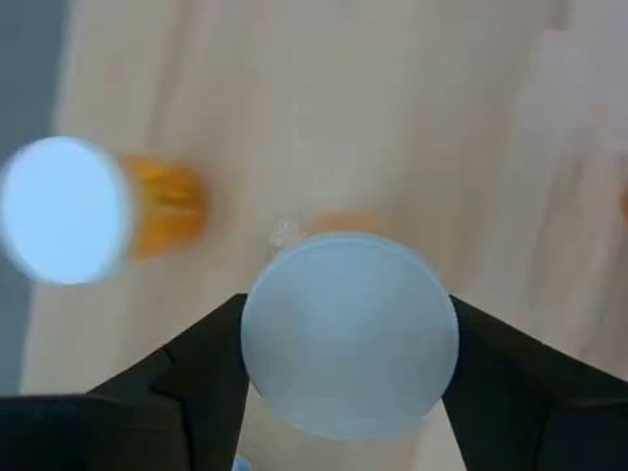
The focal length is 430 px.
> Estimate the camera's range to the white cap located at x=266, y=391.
The depth is 0.090 m.
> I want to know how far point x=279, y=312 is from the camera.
0.088 m or so.
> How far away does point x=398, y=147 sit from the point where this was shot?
I'd estimate 0.311 m.
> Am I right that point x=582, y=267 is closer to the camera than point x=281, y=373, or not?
No.
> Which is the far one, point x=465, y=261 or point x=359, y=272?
My answer is point x=465, y=261.
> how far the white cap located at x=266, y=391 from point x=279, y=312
Somewhere around 0.018 m.
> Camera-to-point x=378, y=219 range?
It's 0.319 m away.
